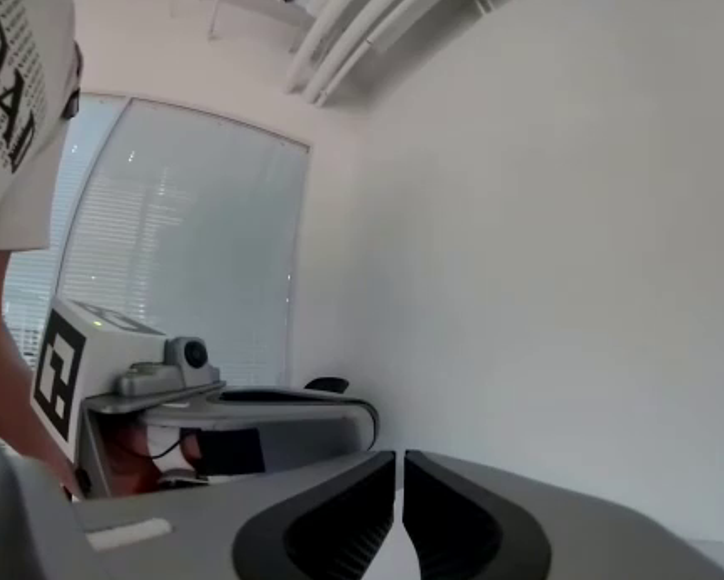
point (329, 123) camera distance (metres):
1.6
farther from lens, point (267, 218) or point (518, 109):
point (267, 218)
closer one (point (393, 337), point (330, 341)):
point (393, 337)
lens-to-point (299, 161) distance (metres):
1.4
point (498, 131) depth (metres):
0.7
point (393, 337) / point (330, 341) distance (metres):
0.5
